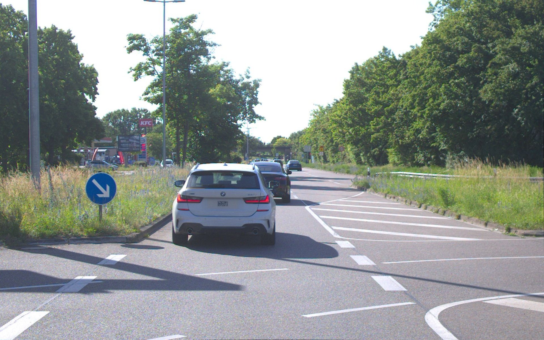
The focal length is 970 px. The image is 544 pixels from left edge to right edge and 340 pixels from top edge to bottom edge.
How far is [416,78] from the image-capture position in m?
75.1

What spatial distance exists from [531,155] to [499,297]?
57.1m

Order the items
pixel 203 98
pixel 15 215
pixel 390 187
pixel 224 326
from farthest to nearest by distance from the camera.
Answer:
pixel 203 98
pixel 390 187
pixel 15 215
pixel 224 326

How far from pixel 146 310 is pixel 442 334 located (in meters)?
3.04

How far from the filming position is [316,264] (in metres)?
14.1

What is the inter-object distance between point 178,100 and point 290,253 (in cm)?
4817

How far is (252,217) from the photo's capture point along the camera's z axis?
52.1 feet

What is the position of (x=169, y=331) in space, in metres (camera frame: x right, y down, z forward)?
(-0.89, 1.45, 8.58)

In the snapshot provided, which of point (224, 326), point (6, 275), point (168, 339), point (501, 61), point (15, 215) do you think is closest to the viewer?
point (168, 339)

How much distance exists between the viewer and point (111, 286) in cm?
1141

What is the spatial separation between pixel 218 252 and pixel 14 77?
66.4m

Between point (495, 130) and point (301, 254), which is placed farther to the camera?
point (495, 130)

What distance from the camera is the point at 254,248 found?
1658 cm

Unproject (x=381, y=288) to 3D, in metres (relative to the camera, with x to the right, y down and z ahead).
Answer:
(1.32, 1.43, 11.48)

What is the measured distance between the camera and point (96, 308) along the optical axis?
32.2 feet

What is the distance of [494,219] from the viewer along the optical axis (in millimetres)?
23190

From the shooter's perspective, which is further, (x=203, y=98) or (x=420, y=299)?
(x=203, y=98)

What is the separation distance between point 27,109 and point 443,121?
33.5m

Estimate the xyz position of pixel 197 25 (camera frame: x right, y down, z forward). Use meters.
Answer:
(-4.58, -8.92, 61.56)

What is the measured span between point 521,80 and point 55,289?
54.8m

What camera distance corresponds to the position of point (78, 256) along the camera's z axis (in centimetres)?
1493

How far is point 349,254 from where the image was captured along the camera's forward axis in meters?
15.7

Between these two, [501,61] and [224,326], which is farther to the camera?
[501,61]
